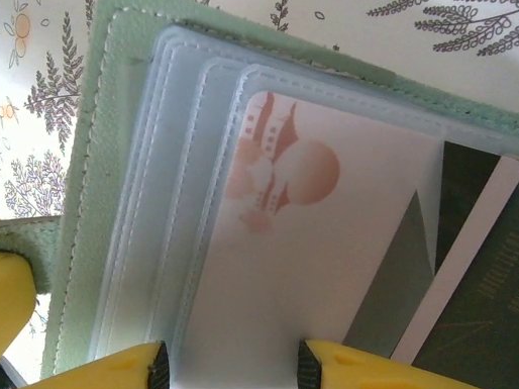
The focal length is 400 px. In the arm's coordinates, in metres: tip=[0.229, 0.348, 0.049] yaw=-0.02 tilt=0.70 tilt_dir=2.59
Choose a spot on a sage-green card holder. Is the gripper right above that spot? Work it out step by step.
Sage-green card holder: at (133, 12)
Spot straight below the gripper: (235, 359)
Gap right in the picture ≈ 0.003 m
Gap up in the picture ≈ 0.069 m
Picture right, in the arm's axes = (cos(yaw), sin(yaw)) = (cos(-0.02), sin(-0.02)) = (1.000, -0.020)
Picture up, in the arm's axes = (-sin(yaw), cos(yaw)) = (0.020, 1.000)
Move = gap right × picture right + gap up × picture up = 0.003 × (1.000, -0.020) + 0.069 × (0.020, 1.000) = (0.004, 0.069) m
New position = tip + move = (0.229, 0.348) + (0.004, 0.069) = (0.233, 0.417) m
Distance to move = √(0.004² + 0.069²) = 0.069 m
Lined up (within 0.02 m)? 0.069 ≥ 0.02, so no
